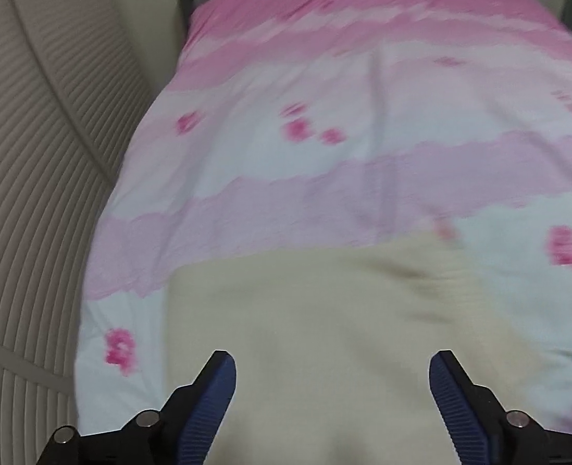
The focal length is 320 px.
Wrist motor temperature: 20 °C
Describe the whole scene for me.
A cream-coloured piece of cloth, possibly a garment, lies on a white, pink and lilac sheet with pink flowers. A grey ribbed surface runs along the left side. Two dark gripper fingers reach in from the bottom of the view.
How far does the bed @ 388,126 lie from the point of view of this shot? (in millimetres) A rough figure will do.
roughly 427 mm
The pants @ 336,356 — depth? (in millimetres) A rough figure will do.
roughly 271 mm
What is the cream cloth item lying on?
It is lying on a floral sheet.
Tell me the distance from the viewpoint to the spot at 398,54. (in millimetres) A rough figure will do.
roughly 554 mm
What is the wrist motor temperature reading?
20 °C
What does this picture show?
It shows a robot gripper's two dark fingers over a cream cloth item lying on a floral pink, lilac and white sheet.
